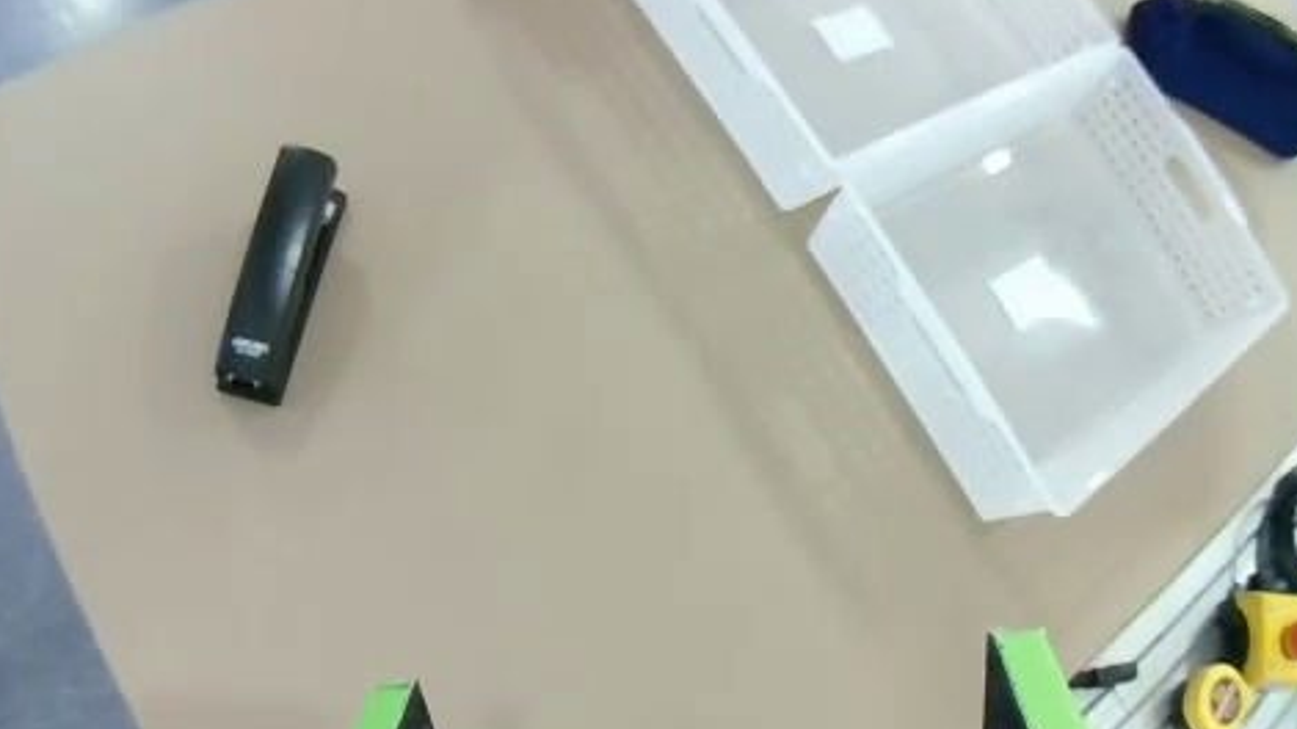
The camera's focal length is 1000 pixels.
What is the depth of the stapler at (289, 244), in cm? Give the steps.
True size: about 12.0 cm
Endpoints: (240, 395), (319, 154)
Size in the image = sqrt((319 - 240)^2 + (395 - 154)^2) = 254 px
Depth = focal length * true size / size in the image = 1000 * 12.0 / 254 = 47.2 cm
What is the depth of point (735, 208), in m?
0.572
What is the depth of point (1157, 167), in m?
0.626
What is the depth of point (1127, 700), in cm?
69.4
